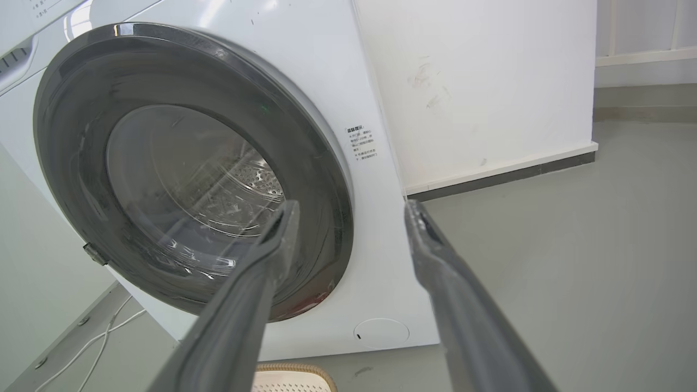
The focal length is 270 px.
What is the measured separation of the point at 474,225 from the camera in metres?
0.885

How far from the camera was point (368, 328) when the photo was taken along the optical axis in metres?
0.580

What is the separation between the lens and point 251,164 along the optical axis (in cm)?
44.4

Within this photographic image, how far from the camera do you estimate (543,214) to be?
2.693ft

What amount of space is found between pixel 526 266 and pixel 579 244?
154 mm

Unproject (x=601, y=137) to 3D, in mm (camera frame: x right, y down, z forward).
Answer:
(1042, -229, 1054)

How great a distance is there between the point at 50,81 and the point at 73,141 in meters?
0.088

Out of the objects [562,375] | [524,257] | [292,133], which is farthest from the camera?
[524,257]

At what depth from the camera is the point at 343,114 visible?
0.348m

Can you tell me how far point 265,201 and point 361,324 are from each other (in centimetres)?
33.3

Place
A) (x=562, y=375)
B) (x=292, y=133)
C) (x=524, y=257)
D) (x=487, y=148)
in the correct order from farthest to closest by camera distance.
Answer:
1. (x=487, y=148)
2. (x=524, y=257)
3. (x=562, y=375)
4. (x=292, y=133)

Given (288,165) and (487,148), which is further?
(487,148)

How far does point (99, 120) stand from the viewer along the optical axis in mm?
363

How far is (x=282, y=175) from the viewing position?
1.189ft

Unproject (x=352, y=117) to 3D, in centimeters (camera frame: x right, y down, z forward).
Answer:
(0.8, -9.9, 34.9)

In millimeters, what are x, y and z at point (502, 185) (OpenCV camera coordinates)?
(597, -32, 1014)

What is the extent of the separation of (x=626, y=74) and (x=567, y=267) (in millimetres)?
922

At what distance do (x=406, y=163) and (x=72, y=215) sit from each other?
3.081 feet

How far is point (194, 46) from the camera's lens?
278 mm

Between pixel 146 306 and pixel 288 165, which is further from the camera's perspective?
pixel 146 306

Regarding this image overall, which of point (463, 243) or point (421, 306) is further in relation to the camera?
point (463, 243)

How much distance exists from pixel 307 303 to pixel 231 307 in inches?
16.80

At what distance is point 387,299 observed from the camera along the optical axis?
20.83 inches
